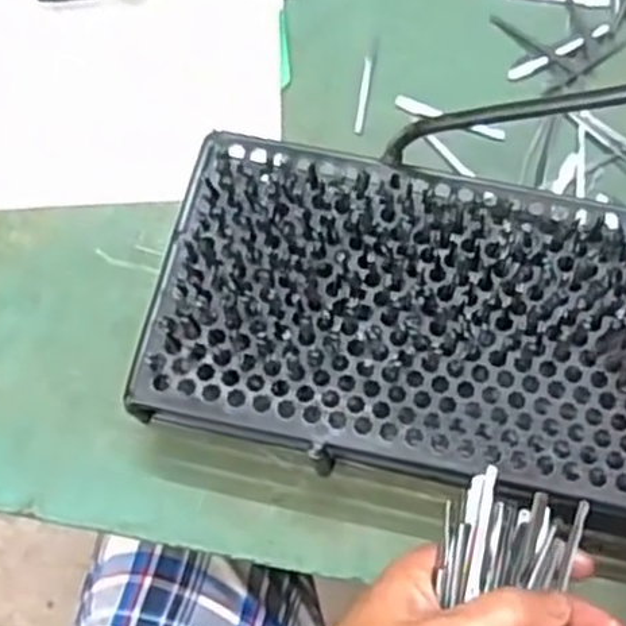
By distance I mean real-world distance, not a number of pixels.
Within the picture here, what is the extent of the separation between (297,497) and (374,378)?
0.292 ft

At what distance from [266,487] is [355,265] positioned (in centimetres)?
12.7

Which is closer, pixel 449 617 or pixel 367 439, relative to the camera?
pixel 449 617

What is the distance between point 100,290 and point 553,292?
0.251 metres

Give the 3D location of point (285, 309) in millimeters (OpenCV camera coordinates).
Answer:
(-12, -2, 405)

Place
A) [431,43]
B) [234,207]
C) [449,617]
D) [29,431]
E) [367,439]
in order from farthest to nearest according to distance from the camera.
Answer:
[431,43], [29,431], [234,207], [367,439], [449,617]

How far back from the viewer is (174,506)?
45.5 centimetres

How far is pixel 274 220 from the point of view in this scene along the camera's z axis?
0.418 metres

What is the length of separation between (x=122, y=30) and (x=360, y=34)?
14.7cm

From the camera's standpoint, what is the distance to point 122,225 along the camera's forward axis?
50.1 cm

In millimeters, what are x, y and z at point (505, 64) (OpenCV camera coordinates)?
(117, -152, 509)

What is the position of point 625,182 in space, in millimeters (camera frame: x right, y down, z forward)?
(182, -76, 480)

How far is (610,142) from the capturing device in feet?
1.596

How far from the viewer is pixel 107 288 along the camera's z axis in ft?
1.612

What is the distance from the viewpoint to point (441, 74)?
1.683 ft

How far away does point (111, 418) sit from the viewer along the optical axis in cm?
47.4

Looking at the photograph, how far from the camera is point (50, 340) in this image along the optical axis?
488mm

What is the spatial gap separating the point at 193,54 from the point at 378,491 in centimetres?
28.7

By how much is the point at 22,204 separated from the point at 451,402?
0.919 ft

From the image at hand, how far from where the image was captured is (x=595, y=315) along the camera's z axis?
1.266ft

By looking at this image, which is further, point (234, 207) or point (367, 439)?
point (234, 207)

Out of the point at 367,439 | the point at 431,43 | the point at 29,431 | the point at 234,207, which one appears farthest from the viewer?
the point at 431,43

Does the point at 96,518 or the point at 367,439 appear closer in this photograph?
the point at 367,439
